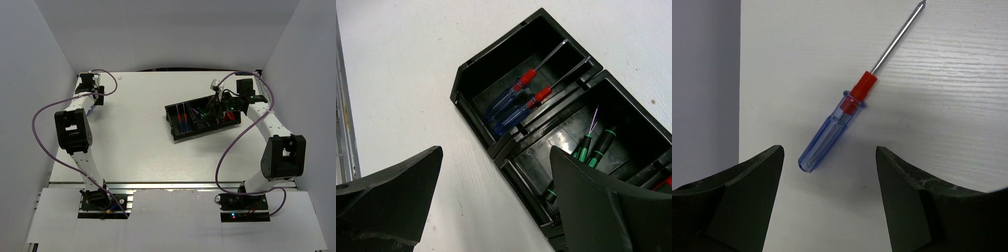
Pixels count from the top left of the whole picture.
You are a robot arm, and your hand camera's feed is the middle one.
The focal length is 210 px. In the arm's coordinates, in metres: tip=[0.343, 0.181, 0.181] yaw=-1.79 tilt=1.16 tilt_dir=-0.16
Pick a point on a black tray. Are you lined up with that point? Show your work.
Black tray: at (459, 86)
Where the gripper would land if lowered vertically: (512, 166)
Error right in the image: about -0.075 m
Error up in the image: about 0.112 m
Image right, in the arm's axes = (cos(yaw), sin(yaw)) = (cos(-1.79), sin(-1.79)) = (-0.217, -0.976)
Image up, in the arm's axes = (-sin(yaw), cos(yaw)) = (0.976, -0.217)
Move = error right * image right + error up * image up = -0.075 * (-0.217, -0.976) + 0.112 * (0.976, -0.217) = (0.126, 0.049) m
New position = tip + move = (0.343, 0.181) + (0.126, 0.049) = (0.469, 0.230) m
Length of the move = sqrt(0.126^2 + 0.049^2) = 0.135 m
Lined up (within 0.02 m)? 0.135 >= 0.02, so no
